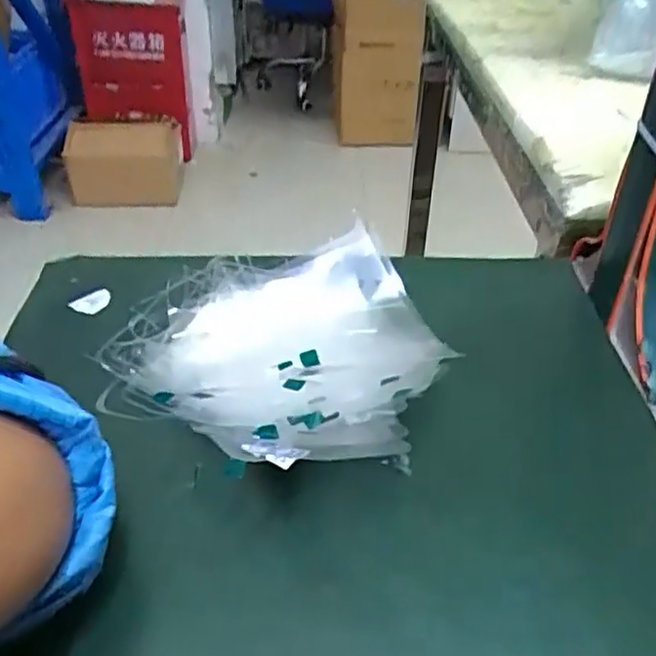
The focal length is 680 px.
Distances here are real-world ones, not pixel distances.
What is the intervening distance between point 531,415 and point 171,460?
0.693 feet

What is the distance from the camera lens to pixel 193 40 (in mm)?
2211

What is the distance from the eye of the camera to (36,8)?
5.913 ft

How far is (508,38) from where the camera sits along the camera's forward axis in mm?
705

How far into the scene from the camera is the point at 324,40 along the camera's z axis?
1.886 metres

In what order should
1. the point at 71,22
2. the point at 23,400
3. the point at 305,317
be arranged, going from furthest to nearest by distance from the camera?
1. the point at 71,22
2. the point at 305,317
3. the point at 23,400

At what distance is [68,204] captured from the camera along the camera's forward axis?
2.103 meters

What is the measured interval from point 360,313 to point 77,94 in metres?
1.943

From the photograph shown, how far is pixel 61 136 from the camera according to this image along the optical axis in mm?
2024

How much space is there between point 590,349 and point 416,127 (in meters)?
1.760

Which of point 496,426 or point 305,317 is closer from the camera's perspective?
point 305,317

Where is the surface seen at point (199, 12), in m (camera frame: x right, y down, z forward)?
(-0.416, -1.023, 2.188)

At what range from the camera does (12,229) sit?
2.153m

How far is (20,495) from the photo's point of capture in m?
0.209

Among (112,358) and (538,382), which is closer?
(112,358)

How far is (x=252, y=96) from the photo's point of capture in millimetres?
2617

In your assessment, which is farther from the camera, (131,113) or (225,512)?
(131,113)

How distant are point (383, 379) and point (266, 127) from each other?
99.96 inches

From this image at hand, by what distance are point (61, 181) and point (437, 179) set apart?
1139 millimetres

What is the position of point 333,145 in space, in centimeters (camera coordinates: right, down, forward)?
(2.0, -67.2, 249.2)

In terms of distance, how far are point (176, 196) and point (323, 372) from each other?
6.002ft

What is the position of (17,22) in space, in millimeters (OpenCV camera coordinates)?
(-839, -824, 1824)

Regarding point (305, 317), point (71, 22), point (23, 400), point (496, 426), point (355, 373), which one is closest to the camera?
point (23, 400)
